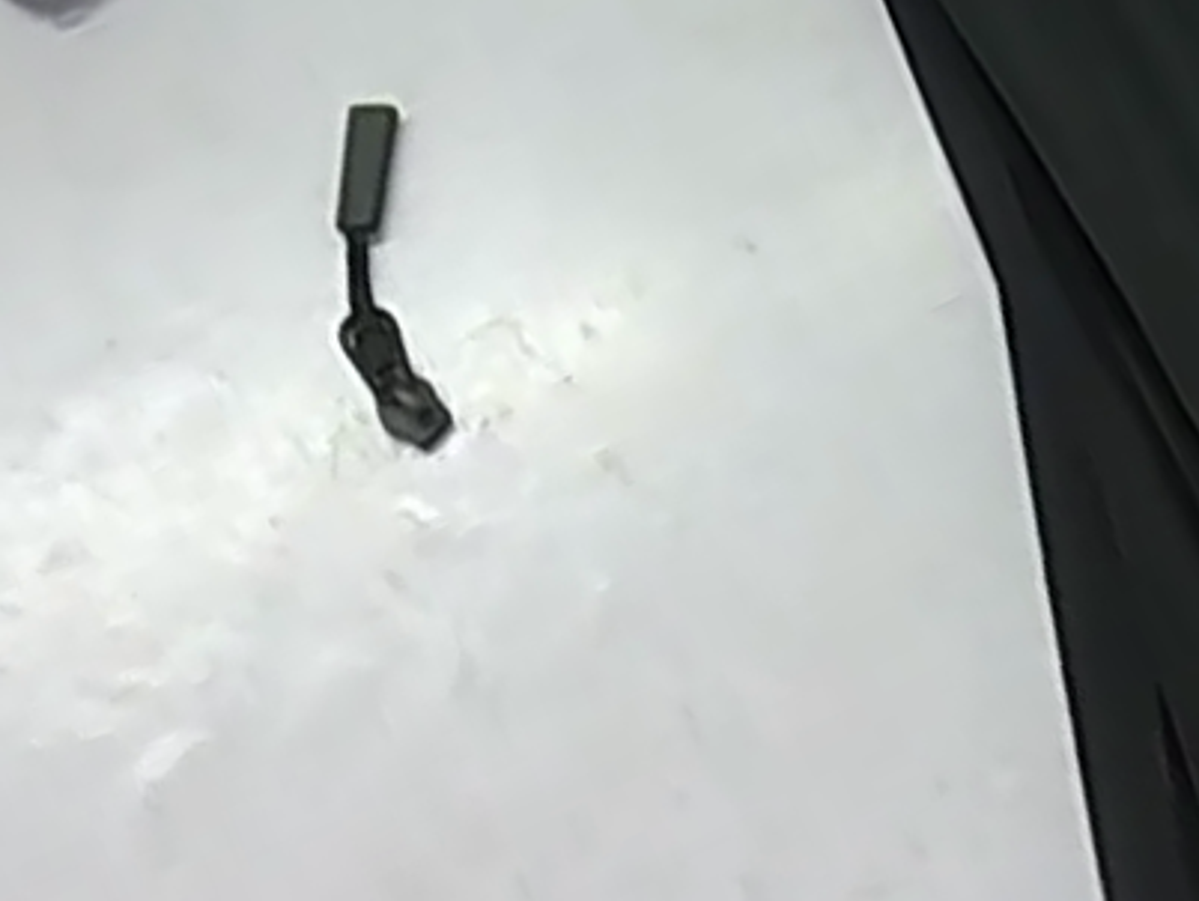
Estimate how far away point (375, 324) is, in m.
0.331
